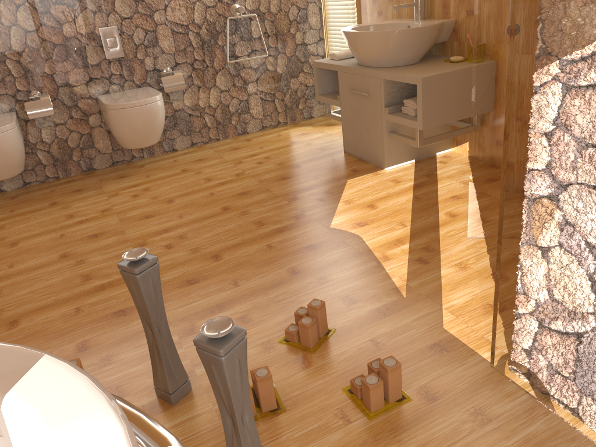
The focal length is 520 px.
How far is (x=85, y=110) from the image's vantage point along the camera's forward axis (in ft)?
11.6

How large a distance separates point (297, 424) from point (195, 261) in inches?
42.4

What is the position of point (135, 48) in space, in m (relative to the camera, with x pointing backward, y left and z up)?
(-3.55, 1.12, 1.21)

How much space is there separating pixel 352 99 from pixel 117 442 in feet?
9.47

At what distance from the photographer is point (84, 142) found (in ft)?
11.8

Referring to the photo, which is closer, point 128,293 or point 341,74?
point 128,293

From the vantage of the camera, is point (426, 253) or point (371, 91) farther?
point (371, 91)

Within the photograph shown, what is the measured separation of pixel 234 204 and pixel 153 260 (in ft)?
4.93

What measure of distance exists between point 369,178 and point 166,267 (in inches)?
50.9

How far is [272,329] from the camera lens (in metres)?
1.78

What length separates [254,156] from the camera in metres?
3.60

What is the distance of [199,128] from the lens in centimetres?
395

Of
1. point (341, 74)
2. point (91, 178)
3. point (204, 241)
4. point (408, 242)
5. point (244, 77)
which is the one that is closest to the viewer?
point (408, 242)

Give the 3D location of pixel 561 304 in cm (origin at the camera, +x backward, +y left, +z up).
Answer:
(-120, -61, -19)

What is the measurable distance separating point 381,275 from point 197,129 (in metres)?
2.40

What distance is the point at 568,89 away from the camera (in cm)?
103

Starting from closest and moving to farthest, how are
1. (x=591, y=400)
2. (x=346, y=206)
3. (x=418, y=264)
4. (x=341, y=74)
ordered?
(x=591, y=400)
(x=418, y=264)
(x=346, y=206)
(x=341, y=74)

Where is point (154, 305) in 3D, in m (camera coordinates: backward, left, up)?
(-1.39, 0.39, -0.22)

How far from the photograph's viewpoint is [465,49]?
290 cm

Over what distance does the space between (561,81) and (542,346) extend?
0.65 meters

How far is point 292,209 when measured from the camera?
269 cm

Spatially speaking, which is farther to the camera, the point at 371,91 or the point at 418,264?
the point at 371,91

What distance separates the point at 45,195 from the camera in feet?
11.0
